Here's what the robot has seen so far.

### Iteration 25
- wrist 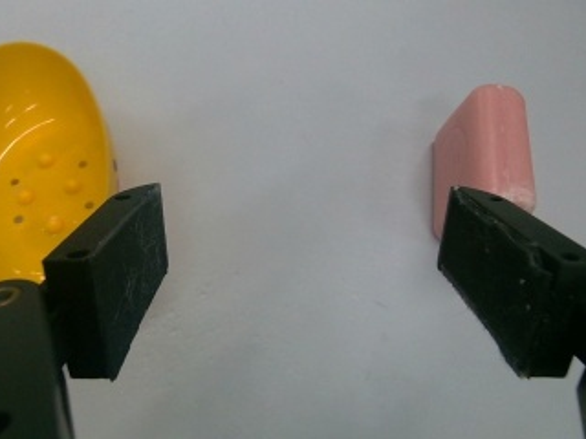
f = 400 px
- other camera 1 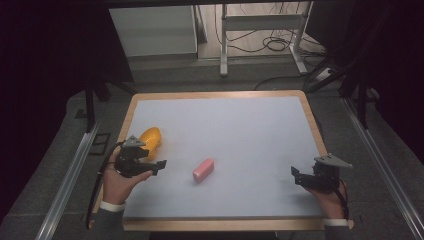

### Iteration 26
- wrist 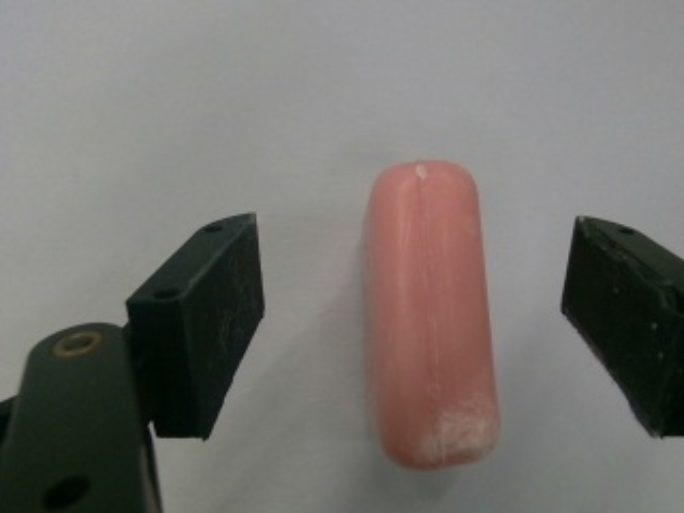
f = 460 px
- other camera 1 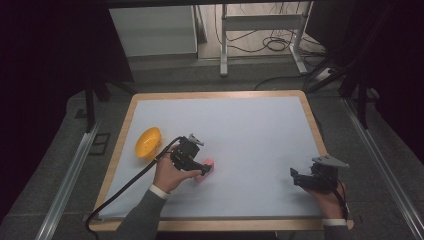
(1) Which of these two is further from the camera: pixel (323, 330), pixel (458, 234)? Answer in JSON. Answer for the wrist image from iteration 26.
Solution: {"result": "pixel (323, 330)"}
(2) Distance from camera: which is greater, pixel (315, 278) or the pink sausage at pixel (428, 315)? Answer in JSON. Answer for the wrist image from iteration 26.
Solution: {"result": "pixel (315, 278)"}
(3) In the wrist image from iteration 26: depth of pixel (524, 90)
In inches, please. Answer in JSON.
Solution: {"result_in": 7.4}
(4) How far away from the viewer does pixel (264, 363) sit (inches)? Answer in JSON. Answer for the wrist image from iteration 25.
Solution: {"result_in": 7.5}
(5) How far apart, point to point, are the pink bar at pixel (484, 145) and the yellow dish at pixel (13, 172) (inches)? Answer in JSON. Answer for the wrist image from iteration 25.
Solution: {"result_in": 9.1}
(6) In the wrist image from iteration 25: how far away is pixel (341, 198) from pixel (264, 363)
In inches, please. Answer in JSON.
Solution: {"result_in": 4.0}
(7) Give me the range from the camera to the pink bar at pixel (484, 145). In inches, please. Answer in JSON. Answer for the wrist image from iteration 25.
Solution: {"result_in": 7.9}
